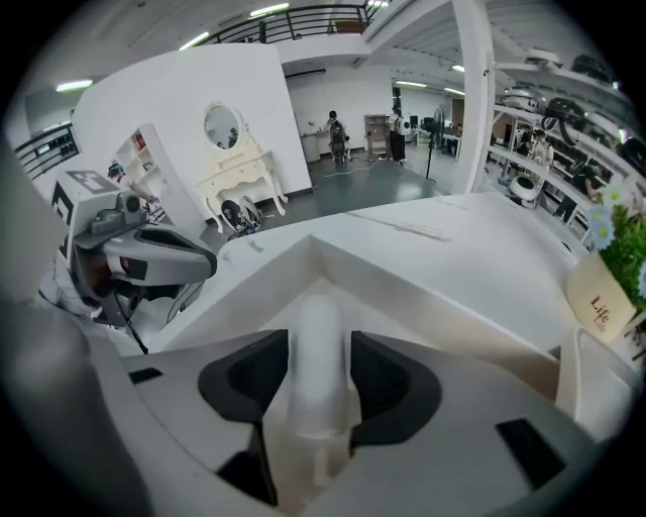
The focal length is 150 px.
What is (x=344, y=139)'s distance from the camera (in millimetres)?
2878

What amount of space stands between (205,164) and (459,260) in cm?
258.7

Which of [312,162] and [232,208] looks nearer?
[232,208]

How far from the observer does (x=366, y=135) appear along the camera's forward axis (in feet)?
11.81

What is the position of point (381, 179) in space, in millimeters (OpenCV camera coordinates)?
(966, -1280, 2266)

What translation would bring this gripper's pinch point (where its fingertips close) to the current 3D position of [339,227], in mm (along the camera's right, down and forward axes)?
(33, -97, 119)

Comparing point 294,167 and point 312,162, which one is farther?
point 312,162

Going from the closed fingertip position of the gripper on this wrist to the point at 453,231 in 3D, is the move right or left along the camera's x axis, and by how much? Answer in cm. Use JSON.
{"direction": "right", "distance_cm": 20.2}

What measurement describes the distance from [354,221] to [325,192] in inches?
86.71

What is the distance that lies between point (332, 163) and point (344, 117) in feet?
5.06

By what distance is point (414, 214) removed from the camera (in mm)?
228

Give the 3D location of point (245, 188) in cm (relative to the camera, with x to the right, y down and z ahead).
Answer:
(-110.8, -99.7, 197.4)

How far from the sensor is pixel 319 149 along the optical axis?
3929 millimetres

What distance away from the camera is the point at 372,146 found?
12.472 feet

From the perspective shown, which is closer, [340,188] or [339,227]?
[339,227]

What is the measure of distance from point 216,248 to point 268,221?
0.78 m

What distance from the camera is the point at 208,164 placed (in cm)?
158.1

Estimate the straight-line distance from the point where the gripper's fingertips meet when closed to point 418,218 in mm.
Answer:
228

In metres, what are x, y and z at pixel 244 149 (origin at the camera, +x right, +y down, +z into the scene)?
(-0.977, -1.351, 1.575)

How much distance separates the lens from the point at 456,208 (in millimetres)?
225

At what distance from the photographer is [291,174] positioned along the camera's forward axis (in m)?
1.99

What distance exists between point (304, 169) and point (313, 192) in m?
0.40

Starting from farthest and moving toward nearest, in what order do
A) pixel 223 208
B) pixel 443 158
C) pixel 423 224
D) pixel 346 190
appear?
pixel 443 158 > pixel 346 190 > pixel 223 208 > pixel 423 224

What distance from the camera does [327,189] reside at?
229.3 cm

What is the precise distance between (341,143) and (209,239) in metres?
3.23

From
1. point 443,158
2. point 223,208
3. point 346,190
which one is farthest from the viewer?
point 443,158
